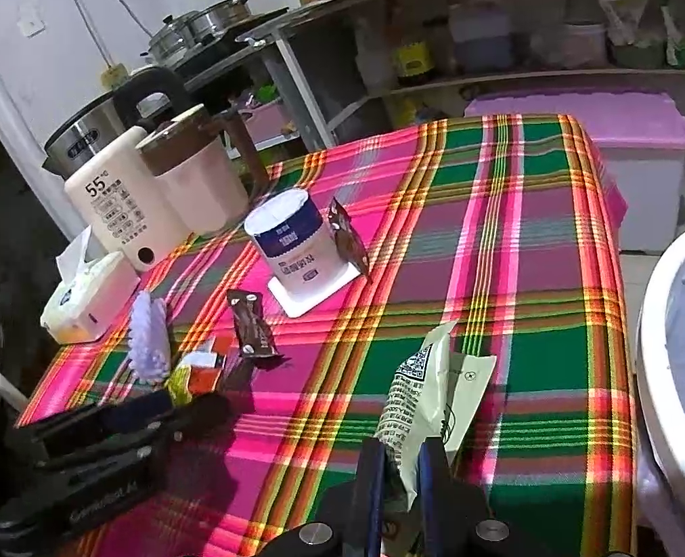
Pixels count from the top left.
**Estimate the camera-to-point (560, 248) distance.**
Around 21.6 cm.

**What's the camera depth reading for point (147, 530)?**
Around 18.4 cm.

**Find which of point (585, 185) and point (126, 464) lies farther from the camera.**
Point (585, 185).

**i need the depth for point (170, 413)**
Around 19.0 cm.

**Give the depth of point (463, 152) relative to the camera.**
Around 35.8 cm.

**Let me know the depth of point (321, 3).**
Around 77.6 cm.

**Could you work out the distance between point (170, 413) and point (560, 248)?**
Around 22.9 cm.

